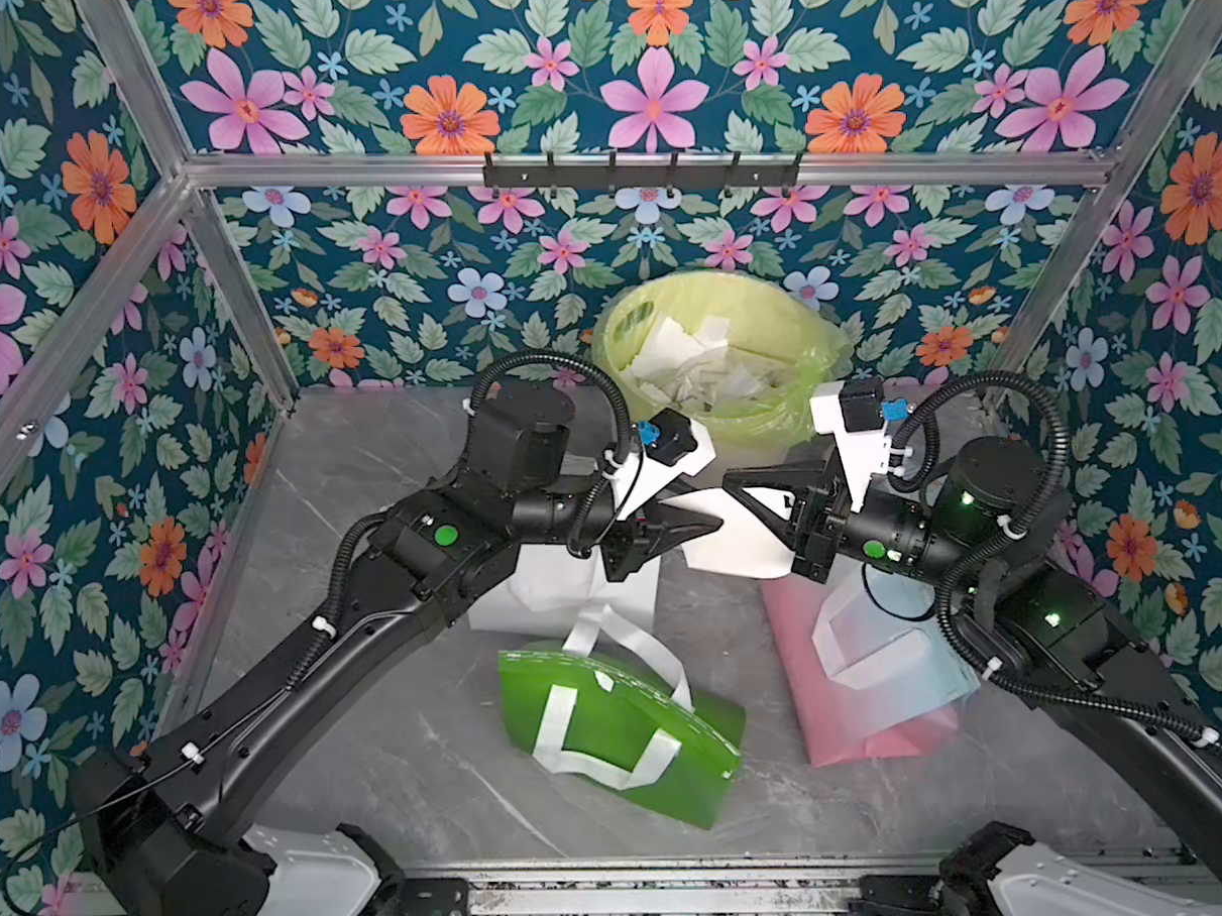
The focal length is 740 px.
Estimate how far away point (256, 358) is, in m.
1.180
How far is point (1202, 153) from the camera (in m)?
0.843
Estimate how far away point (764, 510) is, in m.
0.592
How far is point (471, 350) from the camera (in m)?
1.198
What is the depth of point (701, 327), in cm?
101.3
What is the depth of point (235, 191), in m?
0.986
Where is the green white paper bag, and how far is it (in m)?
(612, 706), 0.690 m
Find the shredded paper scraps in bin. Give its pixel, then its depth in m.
(703, 370), 1.023 m
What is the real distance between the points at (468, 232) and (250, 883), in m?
0.829
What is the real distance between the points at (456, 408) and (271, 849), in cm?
79.1
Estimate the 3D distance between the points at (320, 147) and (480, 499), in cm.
65.3
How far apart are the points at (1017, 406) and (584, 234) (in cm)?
76.2
